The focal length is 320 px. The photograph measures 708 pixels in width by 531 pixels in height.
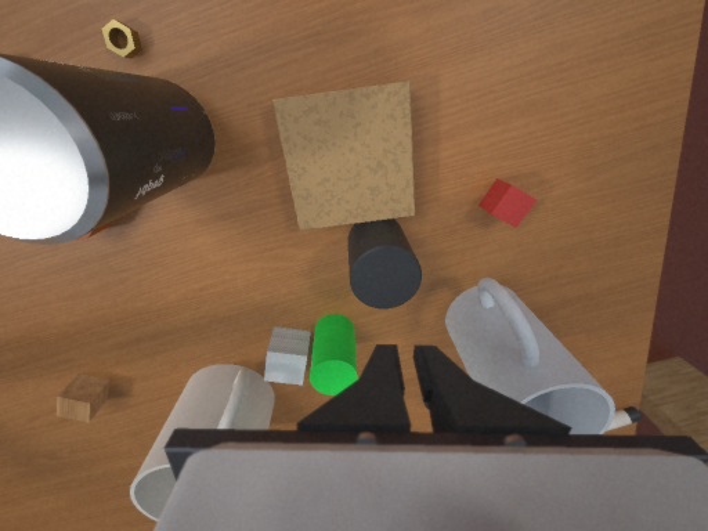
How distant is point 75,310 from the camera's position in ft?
0.92

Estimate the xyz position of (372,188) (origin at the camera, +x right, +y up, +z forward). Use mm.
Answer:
(13, 53, 219)

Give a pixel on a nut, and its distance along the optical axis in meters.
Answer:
(114, 43), 0.191 meters

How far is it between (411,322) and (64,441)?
40.5 cm

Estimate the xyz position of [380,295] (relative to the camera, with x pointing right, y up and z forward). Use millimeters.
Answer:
(17, -19, 207)

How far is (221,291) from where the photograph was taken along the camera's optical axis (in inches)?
10.86

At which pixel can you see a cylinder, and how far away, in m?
(382, 264), 0.197 m

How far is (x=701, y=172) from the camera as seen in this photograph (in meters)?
0.88

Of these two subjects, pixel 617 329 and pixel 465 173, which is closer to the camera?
pixel 465 173

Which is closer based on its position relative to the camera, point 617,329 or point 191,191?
point 191,191

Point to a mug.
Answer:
(528,372)

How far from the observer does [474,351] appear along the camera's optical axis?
238mm

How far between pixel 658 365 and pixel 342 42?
1577 millimetres

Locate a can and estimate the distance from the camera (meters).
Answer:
(90, 145), 0.111 meters

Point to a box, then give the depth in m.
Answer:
(349,154), 0.208 m

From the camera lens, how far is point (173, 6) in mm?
188

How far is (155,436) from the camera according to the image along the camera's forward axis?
35.5 centimetres

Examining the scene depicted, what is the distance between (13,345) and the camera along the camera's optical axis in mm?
293

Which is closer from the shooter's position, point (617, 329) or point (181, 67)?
point (181, 67)

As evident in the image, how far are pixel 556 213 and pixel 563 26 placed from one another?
0.13 m

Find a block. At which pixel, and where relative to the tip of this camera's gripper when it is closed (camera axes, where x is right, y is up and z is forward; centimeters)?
(506, 202), offset (8.9, 7.7, 10.3)

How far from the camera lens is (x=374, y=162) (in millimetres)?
211

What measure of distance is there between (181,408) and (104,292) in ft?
0.39
